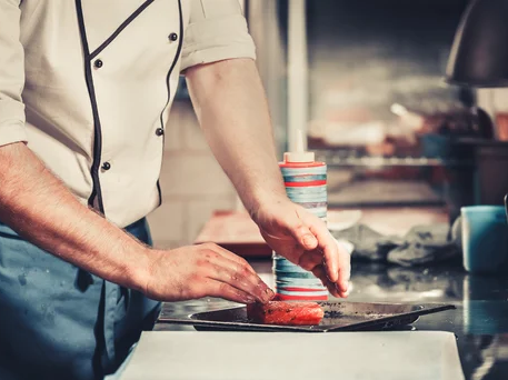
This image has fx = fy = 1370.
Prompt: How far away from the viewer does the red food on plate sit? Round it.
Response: The red food on plate appears at a camera distance of 5 ft.

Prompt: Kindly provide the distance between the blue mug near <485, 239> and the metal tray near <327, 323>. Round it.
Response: The blue mug near <485, 239> and the metal tray near <327, 323> sit about 2 ft from each other.

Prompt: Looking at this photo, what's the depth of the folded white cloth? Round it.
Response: In camera coordinates, the folded white cloth has a depth of 5 ft.

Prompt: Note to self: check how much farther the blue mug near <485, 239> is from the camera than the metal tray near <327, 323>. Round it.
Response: The distance from the camera to the blue mug near <485, 239> minus the distance to the metal tray near <327, 323> comes out to 2 ft.

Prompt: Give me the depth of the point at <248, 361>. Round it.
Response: The depth of the point at <248, 361> is 5 ft.

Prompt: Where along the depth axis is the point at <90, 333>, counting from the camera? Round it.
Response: From the viewpoint of this photo, the point at <90, 333> is 6 ft away.

